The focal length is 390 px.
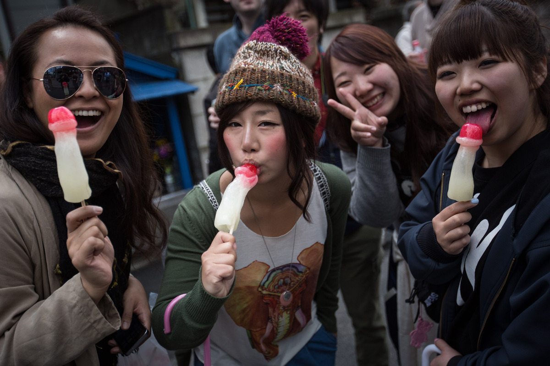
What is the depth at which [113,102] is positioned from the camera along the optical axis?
1.73m

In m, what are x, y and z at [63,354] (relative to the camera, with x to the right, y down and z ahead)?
(-0.73, 0.59, 1.36)

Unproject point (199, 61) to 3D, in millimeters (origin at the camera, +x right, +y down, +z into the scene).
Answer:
(-1502, -2414, 7820)

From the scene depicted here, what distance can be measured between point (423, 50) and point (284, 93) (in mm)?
3341

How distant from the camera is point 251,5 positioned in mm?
3736

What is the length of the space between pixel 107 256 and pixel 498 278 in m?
1.44

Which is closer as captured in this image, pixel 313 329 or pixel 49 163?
pixel 49 163

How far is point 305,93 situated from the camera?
180cm

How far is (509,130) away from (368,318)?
6.69 ft

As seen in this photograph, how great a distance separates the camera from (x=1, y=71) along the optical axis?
7.69 ft

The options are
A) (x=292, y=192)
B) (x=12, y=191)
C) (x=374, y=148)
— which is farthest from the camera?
(x=374, y=148)

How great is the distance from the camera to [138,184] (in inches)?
75.5

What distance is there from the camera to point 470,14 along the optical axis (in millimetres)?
1539

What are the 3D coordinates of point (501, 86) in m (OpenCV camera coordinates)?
(0.84, -0.36, 1.46)

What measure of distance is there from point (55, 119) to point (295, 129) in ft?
3.07

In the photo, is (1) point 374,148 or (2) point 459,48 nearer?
(2) point 459,48

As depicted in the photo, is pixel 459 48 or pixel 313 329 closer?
pixel 459 48

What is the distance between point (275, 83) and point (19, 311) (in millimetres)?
1278

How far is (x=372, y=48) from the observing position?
2490mm

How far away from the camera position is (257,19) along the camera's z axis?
3.82 m

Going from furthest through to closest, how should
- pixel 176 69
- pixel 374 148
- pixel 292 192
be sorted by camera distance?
pixel 176 69, pixel 374 148, pixel 292 192

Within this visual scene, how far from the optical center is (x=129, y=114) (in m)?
2.02

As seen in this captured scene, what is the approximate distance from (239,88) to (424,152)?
1.28 m
